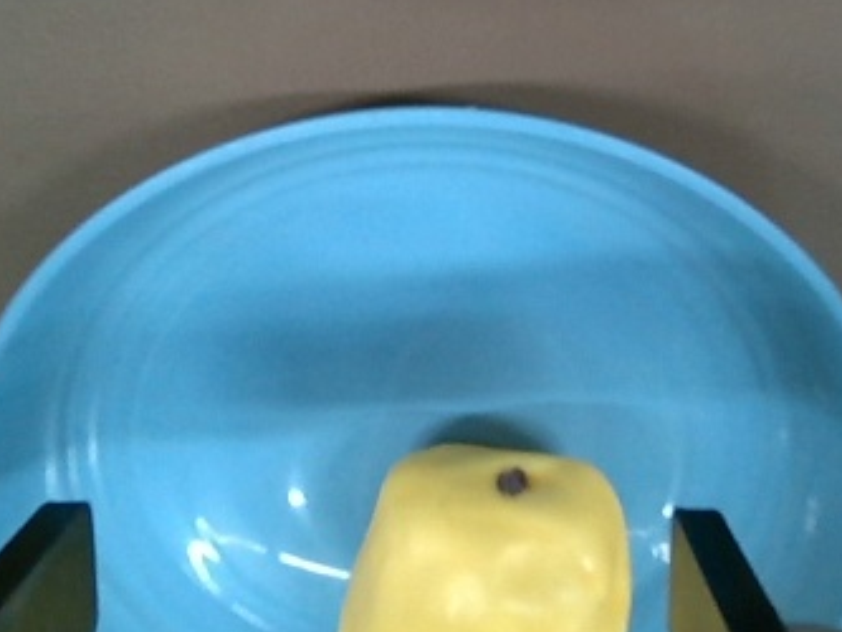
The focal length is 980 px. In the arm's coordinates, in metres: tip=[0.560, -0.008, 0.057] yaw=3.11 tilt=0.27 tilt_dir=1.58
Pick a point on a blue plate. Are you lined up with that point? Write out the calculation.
Blue plate: pixel (335, 294)
Where the gripper would land: (401, 361)
Gap right in the image ≈ -0.014 m
Gap up in the image ≈ 0.018 m
Image right, in the arm's axes = (cos(yaw), sin(yaw)) = (cos(3.11), sin(3.11)) = (-1.000, 0.032)
Image up, in the arm's axes = (-sin(yaw), cos(yaw)) = (-0.032, -1.000)
Move = gap right × image right + gap up × image up = -0.014 × (-1.000, 0.032) + 0.018 × (-0.032, -1.000) = (0.013, -0.018) m
New position = tip + move = (0.560, -0.008) + (0.013, -0.018) = (0.573, -0.026) m
Length of the move = √(0.013² + (-0.018)²) = 0.022 m
Lined up (within 0.02 m)? 0.022 ≥ 0.02, so no
